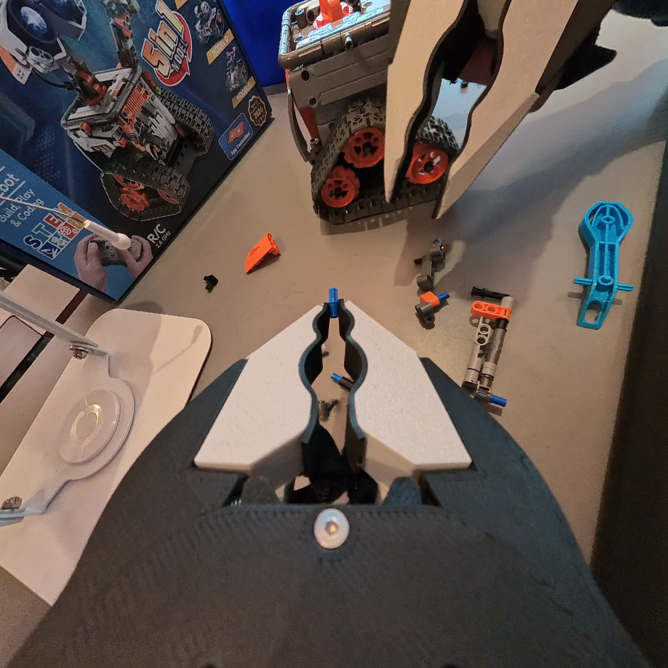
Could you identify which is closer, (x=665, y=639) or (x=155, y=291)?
(x=665, y=639)

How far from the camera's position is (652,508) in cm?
12.5

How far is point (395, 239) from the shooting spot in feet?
0.811

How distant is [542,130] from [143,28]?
367 mm

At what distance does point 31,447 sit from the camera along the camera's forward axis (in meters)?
0.261

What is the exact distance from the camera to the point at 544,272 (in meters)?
0.199

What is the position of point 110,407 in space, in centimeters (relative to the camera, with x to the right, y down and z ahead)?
(-19.6, 6.5, 24.5)

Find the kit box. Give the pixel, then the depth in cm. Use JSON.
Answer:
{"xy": [108, 126], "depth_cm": 25.6}

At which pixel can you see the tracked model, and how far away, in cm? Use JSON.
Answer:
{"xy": [347, 119], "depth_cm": 21.0}

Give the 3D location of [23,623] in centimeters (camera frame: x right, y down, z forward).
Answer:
(-22.2, 20.7, 20.0)

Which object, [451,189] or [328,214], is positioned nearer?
[451,189]

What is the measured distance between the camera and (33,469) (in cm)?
24.8

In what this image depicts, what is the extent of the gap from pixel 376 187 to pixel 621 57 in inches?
9.82

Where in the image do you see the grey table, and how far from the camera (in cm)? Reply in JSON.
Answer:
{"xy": [253, 202], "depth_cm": 32.5}

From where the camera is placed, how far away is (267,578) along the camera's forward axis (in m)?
0.043

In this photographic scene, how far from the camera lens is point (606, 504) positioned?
0.138 metres

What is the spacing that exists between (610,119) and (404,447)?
340mm

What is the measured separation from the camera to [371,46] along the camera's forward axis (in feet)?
0.599

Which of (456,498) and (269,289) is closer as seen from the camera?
(456,498)

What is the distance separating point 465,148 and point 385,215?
122mm
